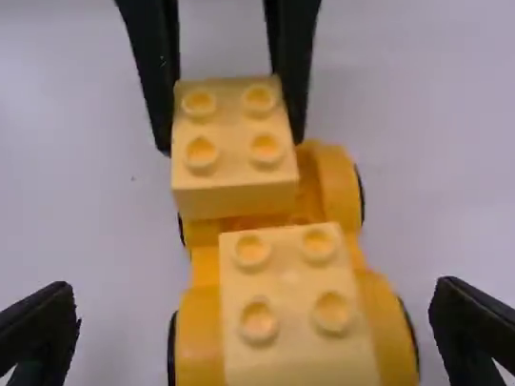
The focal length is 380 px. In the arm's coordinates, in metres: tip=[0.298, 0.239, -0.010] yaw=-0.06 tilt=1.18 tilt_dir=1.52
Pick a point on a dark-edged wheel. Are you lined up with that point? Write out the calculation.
Dark-edged wheel: pixel (171, 373)
Where the gripper would land, going straight down: (255, 300)
Gap right in the image: about -0.020 m
Gap up in the image: about -0.014 m
Image right, in the arm's axes = (cos(yaw), sin(yaw)) = (cos(-0.06), sin(-0.06)) = (0.998, -0.060)
Image up, in the arm's axes = (-sin(yaw), cos(yaw)) = (0.060, 0.998)
Move = gap right * image right + gap up * image up = -0.020 * (0.998, -0.060) + (-0.014) * (0.060, 0.998) = (-0.021, -0.013) m
Target = tip + move = (0.298, 0.239) + (-0.021, -0.013) = (0.277, 0.226) m
Length of the move = sqrt((-0.021)^2 + (-0.013)^2) = 0.025 m
Lined up (within 0.02 m)? 0.025 >= 0.02, so no
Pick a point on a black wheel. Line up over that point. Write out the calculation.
Black wheel: pixel (360, 185)
Where the gripper would land, going straight down: (255, 300)
Gap right in the image: about 0.037 m
Gap up in the image: about 0.042 m
Image right, in the arm's axes = (cos(yaw), sin(yaw)) = (cos(-0.06), sin(-0.06)) = (0.998, -0.060)
Image up, in the arm's axes = (-sin(yaw), cos(yaw)) = (0.060, 0.998)
Move = gap right * image right + gap up * image up = 0.037 * (0.998, -0.060) + 0.042 * (0.060, 0.998) = (0.039, 0.040) m
Target = tip + move = (0.298, 0.239) + (0.039, 0.040) = (0.337, 0.279) m
Length of the move = sqrt(0.039^2 + 0.040^2) = 0.056 m
Already lined up (within 0.02 m)? 0.056 >= 0.02, so no
